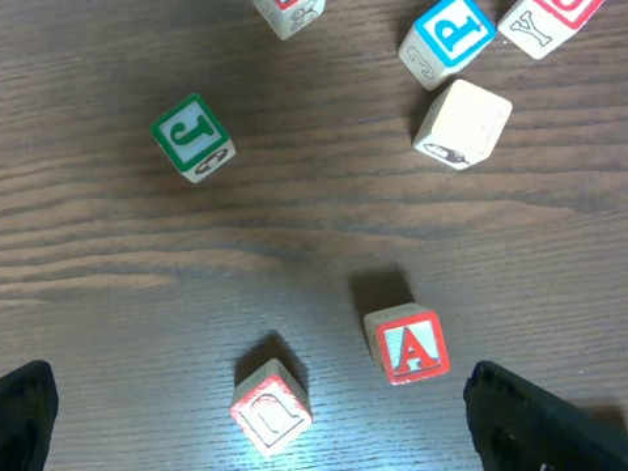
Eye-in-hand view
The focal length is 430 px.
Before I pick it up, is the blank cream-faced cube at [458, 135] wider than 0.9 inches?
yep

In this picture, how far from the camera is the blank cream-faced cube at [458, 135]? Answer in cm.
~20.2 centimetres

